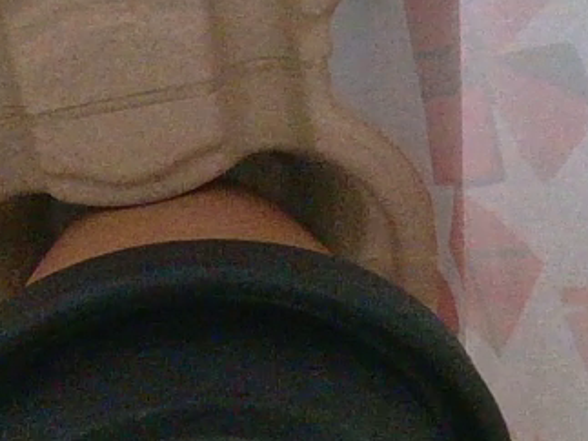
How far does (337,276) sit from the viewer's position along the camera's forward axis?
8.3 cm

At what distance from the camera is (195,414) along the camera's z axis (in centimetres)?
6.8

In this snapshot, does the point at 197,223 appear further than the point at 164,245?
Yes

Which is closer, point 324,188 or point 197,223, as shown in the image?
point 197,223

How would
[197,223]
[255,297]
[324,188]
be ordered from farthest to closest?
[324,188] > [197,223] > [255,297]

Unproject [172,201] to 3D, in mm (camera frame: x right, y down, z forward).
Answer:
(-20, -3, 115)

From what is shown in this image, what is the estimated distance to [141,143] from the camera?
0.364 ft

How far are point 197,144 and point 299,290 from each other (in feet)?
0.136

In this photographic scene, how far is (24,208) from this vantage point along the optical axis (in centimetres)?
12.3

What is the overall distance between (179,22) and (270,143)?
0.023 meters

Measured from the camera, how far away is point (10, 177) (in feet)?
0.366

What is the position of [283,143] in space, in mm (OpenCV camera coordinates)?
(-2, -12, 117)

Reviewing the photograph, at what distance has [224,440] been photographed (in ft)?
0.228

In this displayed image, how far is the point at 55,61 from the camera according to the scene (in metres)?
0.106

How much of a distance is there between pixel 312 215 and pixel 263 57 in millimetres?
33

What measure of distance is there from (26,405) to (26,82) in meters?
0.054

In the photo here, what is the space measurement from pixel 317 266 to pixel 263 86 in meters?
0.042

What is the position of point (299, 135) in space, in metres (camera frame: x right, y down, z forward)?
(0.001, -0.013, 0.117)

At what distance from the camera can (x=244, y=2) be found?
0.109m

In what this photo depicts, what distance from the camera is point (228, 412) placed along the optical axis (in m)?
0.069

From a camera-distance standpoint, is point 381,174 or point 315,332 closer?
point 315,332

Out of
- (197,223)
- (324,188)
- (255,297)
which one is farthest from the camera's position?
(324,188)

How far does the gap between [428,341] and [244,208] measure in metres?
0.040
